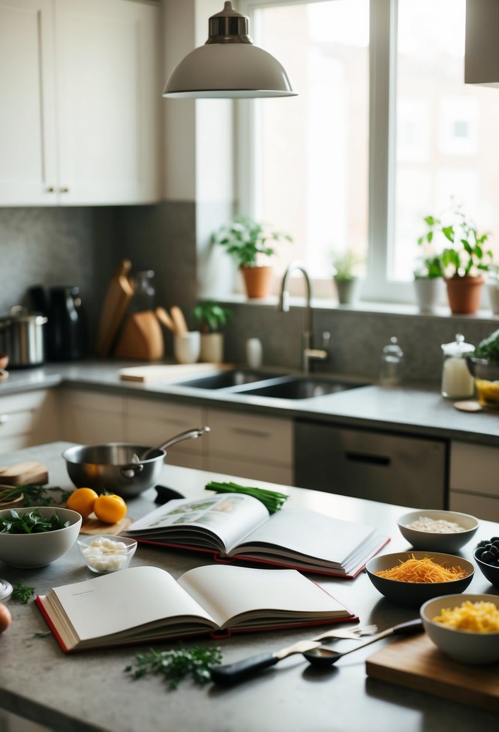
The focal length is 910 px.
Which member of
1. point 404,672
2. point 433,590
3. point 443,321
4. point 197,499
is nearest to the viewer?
point 404,672

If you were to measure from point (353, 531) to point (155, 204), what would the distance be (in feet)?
8.94

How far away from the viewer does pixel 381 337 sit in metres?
3.72

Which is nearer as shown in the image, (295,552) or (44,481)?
(295,552)

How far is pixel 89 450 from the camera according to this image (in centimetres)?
230

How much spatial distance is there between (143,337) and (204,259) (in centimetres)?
46

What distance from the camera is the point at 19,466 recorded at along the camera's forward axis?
2.29m

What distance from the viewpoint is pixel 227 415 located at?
334 cm

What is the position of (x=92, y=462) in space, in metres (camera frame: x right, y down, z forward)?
(-0.40, 0.24, 2.30)

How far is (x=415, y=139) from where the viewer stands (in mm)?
3756

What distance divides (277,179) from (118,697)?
10.7ft

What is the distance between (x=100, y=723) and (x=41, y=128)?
9.59 ft

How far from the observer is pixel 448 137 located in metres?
3.67

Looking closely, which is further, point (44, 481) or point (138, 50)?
point (138, 50)

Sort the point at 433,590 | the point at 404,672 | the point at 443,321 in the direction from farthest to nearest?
the point at 443,321 → the point at 433,590 → the point at 404,672

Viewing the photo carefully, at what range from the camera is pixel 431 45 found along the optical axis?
363 centimetres

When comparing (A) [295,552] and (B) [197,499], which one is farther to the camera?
(B) [197,499]

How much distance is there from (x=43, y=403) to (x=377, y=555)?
224cm

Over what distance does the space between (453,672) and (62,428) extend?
2775mm

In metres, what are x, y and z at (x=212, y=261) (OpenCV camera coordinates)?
(-0.17, -0.49, 4.24)

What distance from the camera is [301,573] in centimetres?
171

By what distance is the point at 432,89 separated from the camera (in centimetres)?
367

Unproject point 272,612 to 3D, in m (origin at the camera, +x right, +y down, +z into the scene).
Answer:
(0.04, 0.40, 1.48)
